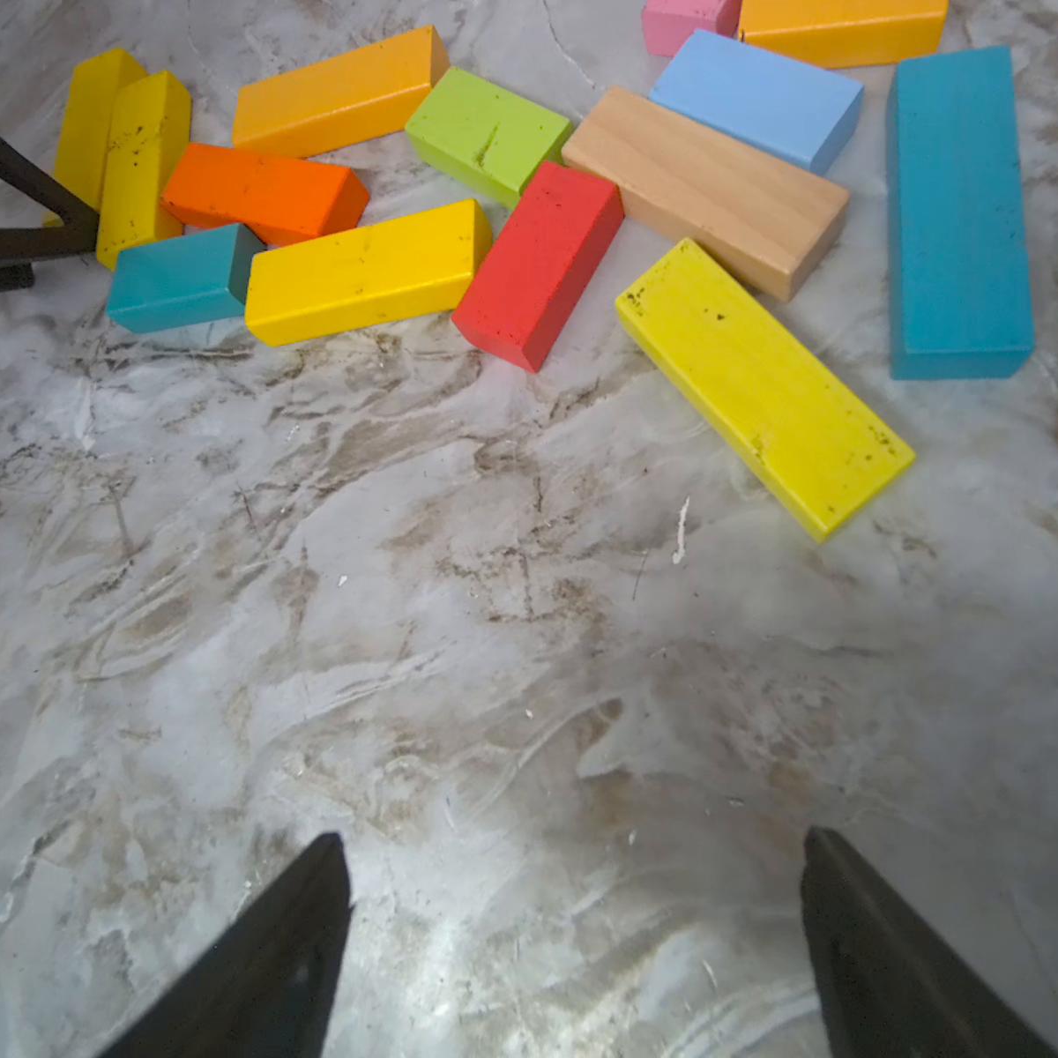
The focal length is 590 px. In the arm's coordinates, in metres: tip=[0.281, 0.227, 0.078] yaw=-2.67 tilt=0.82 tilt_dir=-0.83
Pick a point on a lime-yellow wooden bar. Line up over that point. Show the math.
Lime-yellow wooden bar: pixel (762, 385)
Where the gripper would land: (649, 816)
Offset right in the picture ≈ 0.037 m
Offset up in the picture ≈ 0.101 m
Picture right, in the arm's axes = (cos(yaw), sin(yaw)) = (cos(-2.67), sin(-2.67)) = (-0.891, -0.454)
Picture up, in the arm's axes = (-sin(yaw), cos(yaw)) = (0.454, -0.891)
Move = offset right · picture right + offset up · picture up = 0.037 · (-0.891, -0.454) + 0.101 · (0.454, -0.891) = (0.013, -0.107) m
New position = tip + move = (0.281, 0.227) + (0.013, -0.107) = (0.294, 0.120) m
Length of the move = √(0.013² + (-0.107)²) = 0.108 m
Lined up to begin with (within 0.02 m)? 0.108 ≥ 0.02, so no
